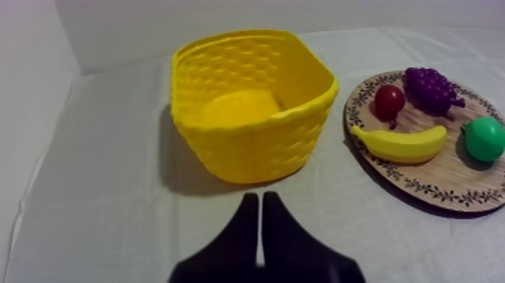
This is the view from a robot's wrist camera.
Prompt: Hey, how wide's the yellow basket, in cm? Tell me briefly.
Response: Around 17.6 centimeters across.

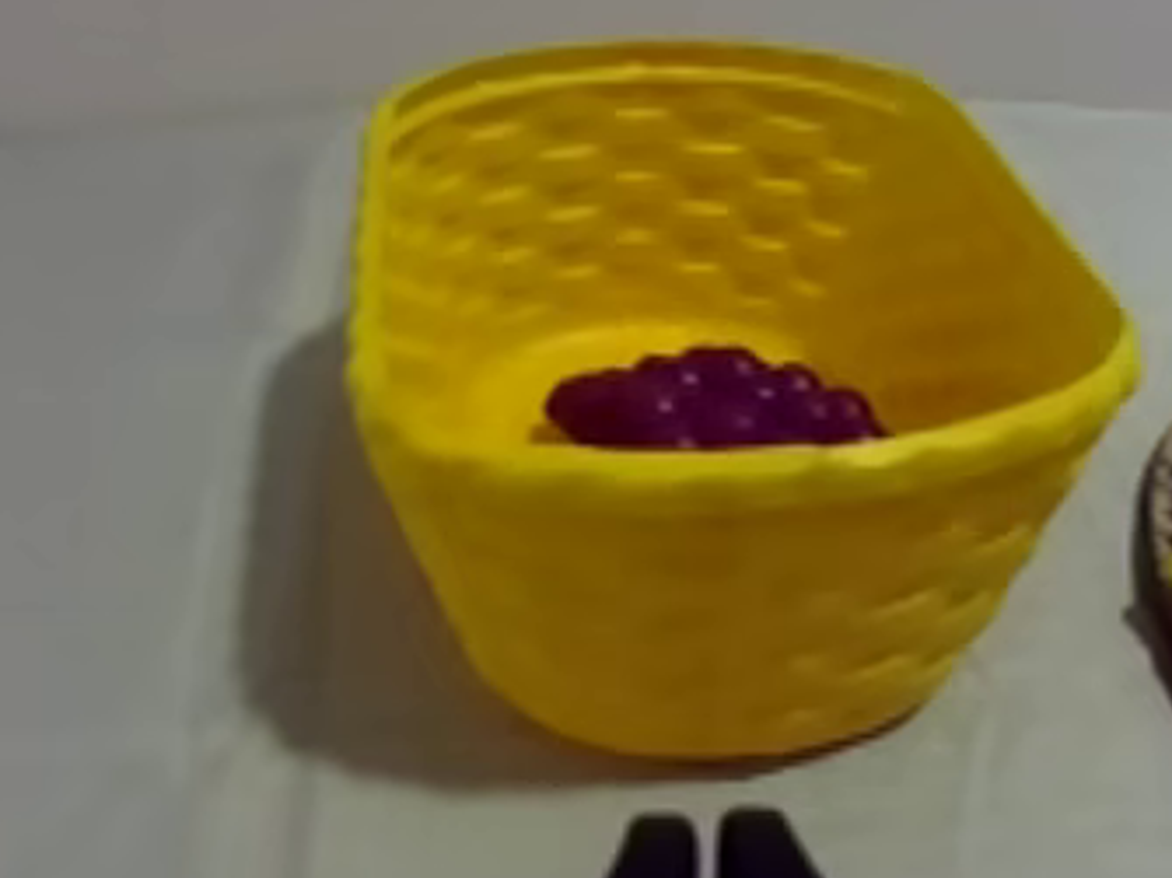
Prompt: Hey, how wide's the basket, in cm? Tell me briefly.
Response: Around 17.6 centimeters across.

